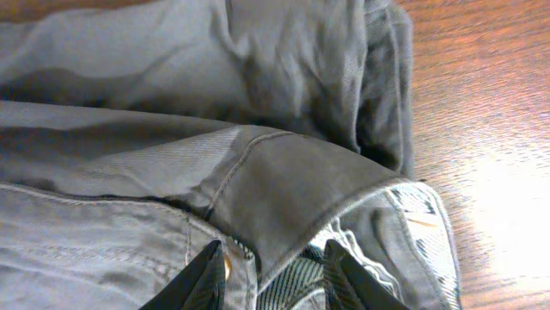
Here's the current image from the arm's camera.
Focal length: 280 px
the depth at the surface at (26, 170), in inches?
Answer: It's about 4.9in away.
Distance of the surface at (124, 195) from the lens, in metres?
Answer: About 0.130m.
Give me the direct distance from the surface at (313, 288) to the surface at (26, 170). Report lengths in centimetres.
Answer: It comes to 14.4cm.
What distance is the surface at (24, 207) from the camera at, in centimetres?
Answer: 11.8cm.
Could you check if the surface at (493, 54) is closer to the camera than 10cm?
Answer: nope
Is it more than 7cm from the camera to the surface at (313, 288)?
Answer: yep
